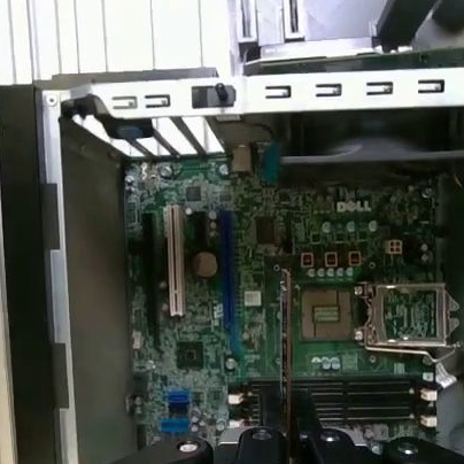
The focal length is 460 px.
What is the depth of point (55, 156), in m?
0.213
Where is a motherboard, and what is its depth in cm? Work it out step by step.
Location: (264, 280)
Edge pixels: (131, 301), (444, 300)
Apparent size = √((444 - 131)² + (301 - 300)²) = 313 px
Actual size ≈ 24.3 cm
Depth = focal length · actual size / apparent size = 460 · 24.3 / 313 = 35.7 cm
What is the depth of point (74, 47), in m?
0.369
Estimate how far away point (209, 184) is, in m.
0.361
